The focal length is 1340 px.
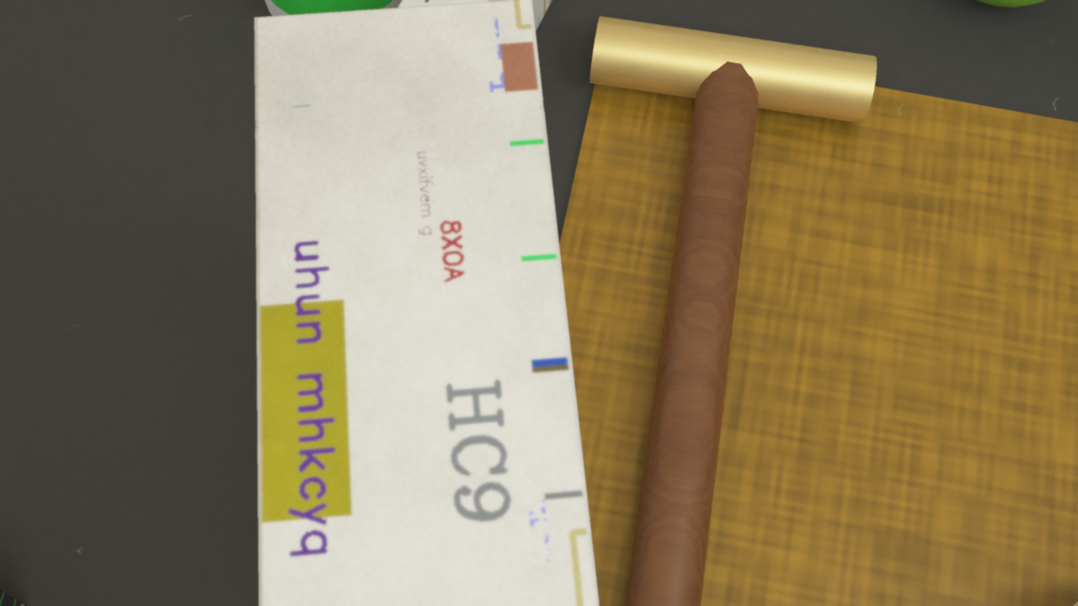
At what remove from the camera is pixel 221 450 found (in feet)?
1.585

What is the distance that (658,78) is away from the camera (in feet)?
1.730

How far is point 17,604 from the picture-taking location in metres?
0.449

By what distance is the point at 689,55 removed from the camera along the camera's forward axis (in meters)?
0.523

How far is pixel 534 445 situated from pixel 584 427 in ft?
0.768

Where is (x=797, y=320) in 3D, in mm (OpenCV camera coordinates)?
(97, 7, 505)

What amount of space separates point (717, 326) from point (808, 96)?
4.28 inches

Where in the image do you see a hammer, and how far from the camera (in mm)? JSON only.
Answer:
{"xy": [707, 258], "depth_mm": 487}

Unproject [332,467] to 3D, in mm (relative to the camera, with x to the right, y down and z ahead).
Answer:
(-39, 31, 251)

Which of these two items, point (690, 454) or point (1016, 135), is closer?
point (690, 454)

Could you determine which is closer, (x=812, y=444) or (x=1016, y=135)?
(x=812, y=444)

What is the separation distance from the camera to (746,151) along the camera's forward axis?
51.1 centimetres

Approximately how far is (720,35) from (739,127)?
0.042 meters

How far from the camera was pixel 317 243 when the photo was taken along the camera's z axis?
0.270m

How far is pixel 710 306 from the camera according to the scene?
479mm

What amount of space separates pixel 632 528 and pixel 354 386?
233 mm

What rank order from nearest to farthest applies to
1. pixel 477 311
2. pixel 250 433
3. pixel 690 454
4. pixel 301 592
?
pixel 301 592
pixel 477 311
pixel 690 454
pixel 250 433

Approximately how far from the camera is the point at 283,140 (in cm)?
28.0
